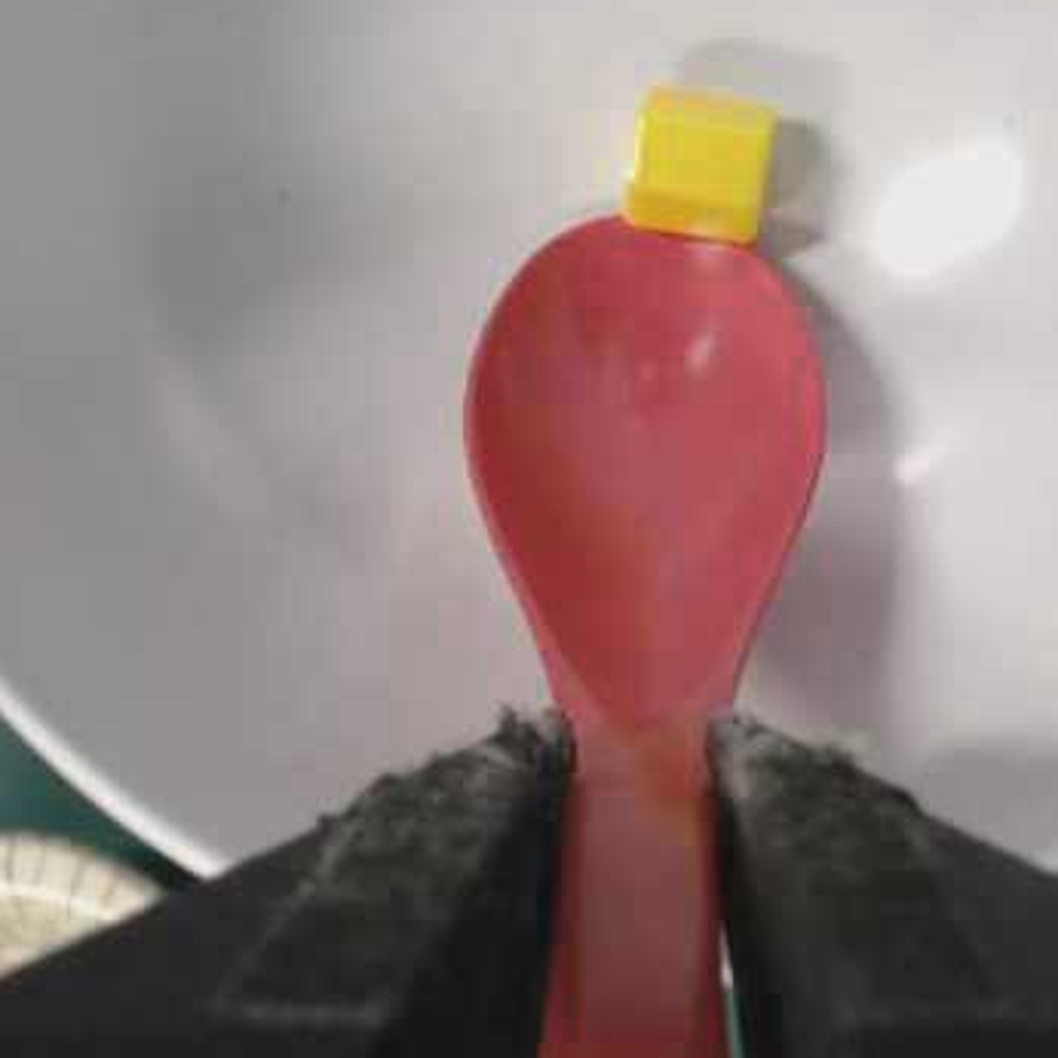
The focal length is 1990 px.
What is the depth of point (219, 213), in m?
0.216
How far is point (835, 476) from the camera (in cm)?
22.1
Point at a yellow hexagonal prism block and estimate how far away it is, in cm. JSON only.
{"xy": [703, 167], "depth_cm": 20.9}
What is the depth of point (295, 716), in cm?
20.0
